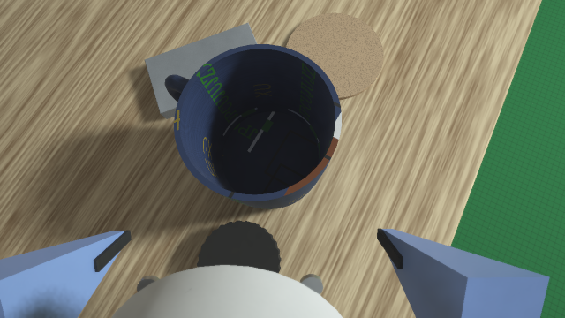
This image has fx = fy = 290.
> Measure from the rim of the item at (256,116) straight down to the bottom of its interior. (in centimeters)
8.1
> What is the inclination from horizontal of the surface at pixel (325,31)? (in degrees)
0
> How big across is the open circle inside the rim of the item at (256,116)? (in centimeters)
8.6
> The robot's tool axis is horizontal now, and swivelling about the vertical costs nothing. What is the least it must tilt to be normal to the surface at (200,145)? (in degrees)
2
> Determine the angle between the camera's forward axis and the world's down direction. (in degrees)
15
